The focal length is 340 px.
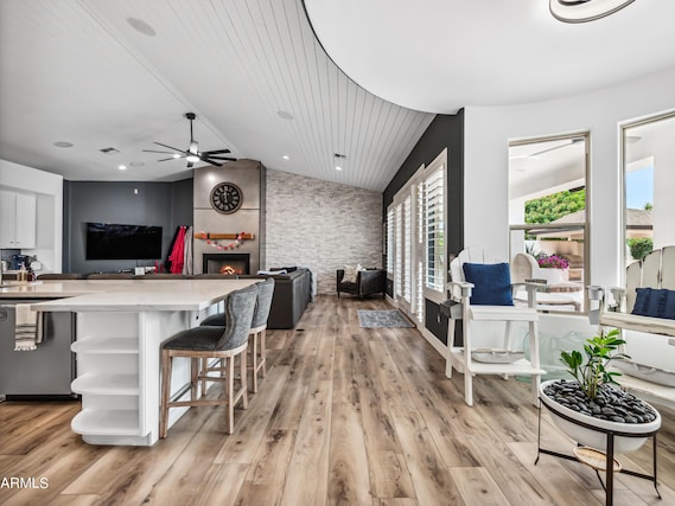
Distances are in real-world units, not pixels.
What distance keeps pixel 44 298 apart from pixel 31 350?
1.29 feet

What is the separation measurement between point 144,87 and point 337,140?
2.71 meters

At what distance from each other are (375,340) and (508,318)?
2.00m

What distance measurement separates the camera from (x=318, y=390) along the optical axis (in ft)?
8.70

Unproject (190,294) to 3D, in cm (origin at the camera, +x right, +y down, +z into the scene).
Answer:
(-93, 26, 215)

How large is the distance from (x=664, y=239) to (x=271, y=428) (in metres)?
3.12

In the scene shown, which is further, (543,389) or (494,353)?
(494,353)

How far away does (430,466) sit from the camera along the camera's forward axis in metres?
1.68

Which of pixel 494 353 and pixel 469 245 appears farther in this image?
pixel 469 245

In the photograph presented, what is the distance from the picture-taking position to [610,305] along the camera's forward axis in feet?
8.15

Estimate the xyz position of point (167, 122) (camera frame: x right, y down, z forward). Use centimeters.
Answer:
(-279, -215, 563)

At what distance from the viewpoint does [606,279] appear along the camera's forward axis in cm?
274

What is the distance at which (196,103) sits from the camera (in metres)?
5.09

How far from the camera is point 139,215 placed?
822 centimetres

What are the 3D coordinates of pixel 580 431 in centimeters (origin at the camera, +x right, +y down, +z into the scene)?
(100, 74, 138)

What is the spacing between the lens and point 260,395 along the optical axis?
257 centimetres

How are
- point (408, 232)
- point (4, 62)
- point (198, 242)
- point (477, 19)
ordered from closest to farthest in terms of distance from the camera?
point (477, 19) < point (4, 62) < point (408, 232) < point (198, 242)

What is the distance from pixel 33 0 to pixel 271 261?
6328 mm

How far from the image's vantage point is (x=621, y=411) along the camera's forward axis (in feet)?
4.54

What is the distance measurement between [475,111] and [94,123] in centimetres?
547

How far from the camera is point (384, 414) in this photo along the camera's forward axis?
7.35 feet

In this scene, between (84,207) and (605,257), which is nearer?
(605,257)

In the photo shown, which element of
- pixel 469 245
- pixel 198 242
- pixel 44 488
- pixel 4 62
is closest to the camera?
pixel 44 488
